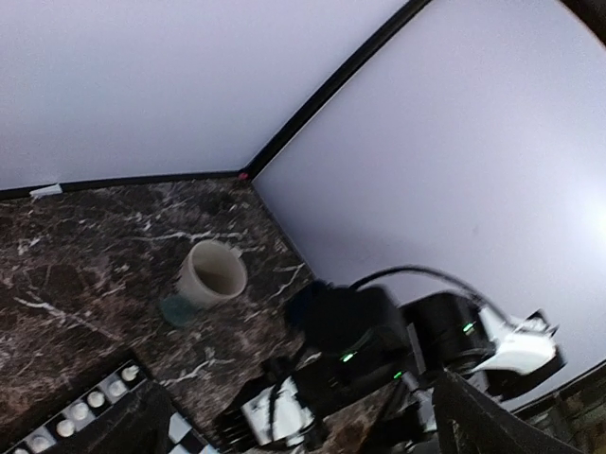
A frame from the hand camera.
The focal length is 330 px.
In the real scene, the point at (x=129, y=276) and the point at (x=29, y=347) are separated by 20.6 centimeters, point to point.
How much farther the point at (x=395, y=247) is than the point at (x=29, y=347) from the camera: 48.7 centimeters.
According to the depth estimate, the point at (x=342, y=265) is 87.1 centimeters from the camera.
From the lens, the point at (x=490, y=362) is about 28.2 centimeters away.
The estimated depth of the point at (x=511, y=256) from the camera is 63.7 centimeters.
